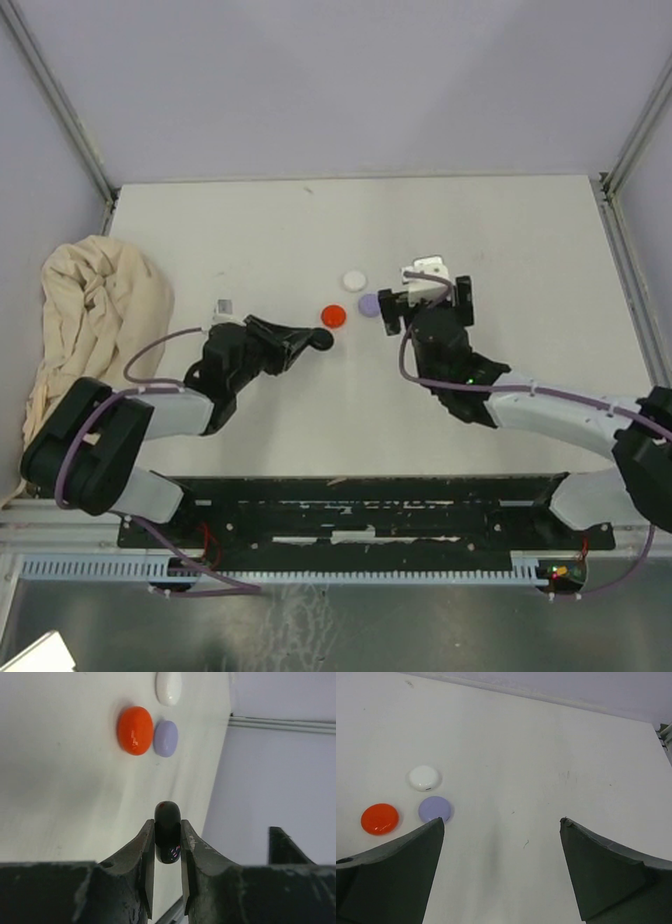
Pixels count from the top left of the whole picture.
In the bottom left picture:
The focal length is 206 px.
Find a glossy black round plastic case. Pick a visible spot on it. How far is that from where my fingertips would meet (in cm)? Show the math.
Where the fingertips would meet: at (167, 824), depth ≈ 14.9 cm
Glossy black round plastic case: at (168, 842), depth ≈ 14.3 cm
Ahead = object depth - fingertip depth = 14.3 - 14.9 = -0.6 cm
Right of the fingertips ≈ 0.0 cm
Down from the fingertips ≈ 1.2 cm
Straight-line distance = √(ahead² + right² + down²) = √((-0.6)² + 0.0² + 1.2²) = 1.3 cm
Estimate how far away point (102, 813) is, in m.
0.206
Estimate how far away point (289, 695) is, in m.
0.646
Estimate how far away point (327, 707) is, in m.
0.652
